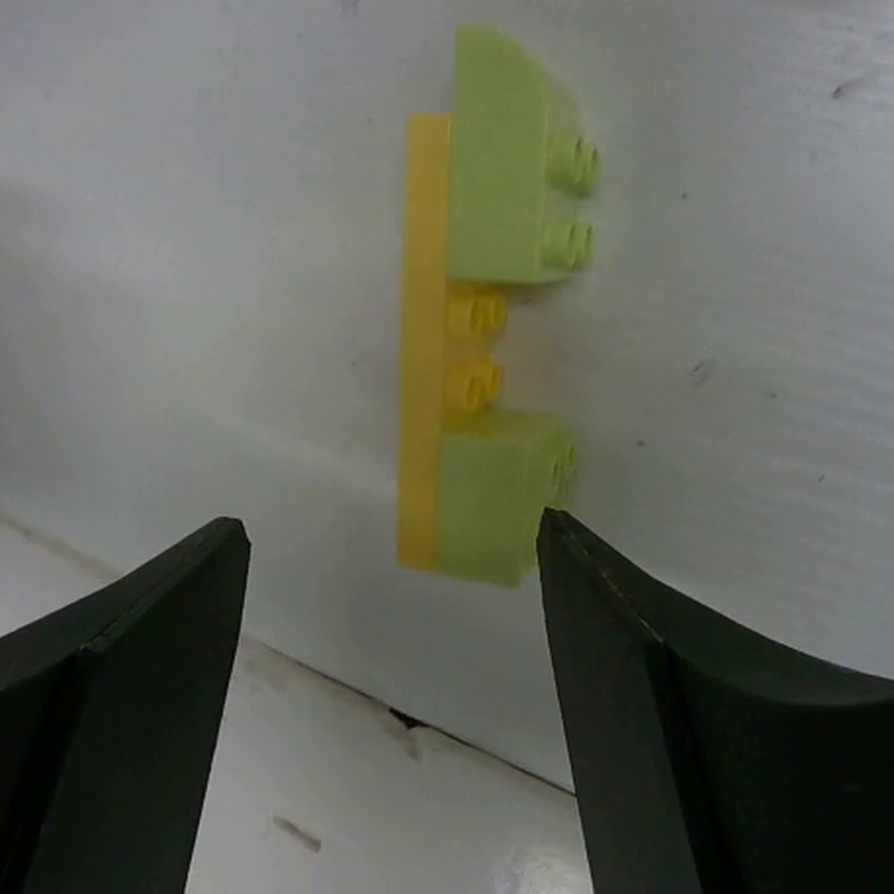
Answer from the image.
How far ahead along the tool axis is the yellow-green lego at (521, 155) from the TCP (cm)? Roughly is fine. 5 centimeters more.
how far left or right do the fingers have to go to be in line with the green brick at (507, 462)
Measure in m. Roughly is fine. My estimate is 0.02 meters right.
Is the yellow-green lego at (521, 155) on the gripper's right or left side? Easy: right.
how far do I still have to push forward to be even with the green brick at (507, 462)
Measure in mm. Around 15 millimeters forward.
